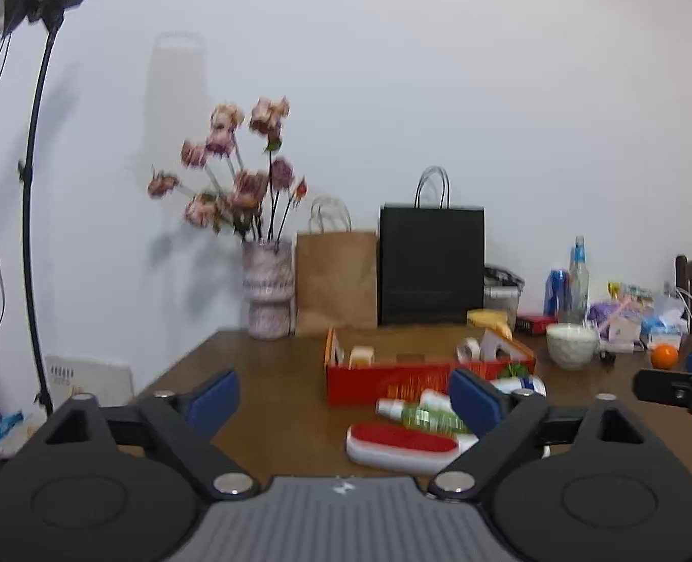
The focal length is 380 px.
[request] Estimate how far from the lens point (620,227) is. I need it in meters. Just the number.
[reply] 0.985
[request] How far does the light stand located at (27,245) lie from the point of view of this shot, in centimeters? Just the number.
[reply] 67.6
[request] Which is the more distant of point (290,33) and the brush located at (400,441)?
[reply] point (290,33)
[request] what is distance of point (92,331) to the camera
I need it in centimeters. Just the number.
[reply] 105.0
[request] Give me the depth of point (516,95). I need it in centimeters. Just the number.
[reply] 94.4
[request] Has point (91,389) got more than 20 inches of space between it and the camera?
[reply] Yes
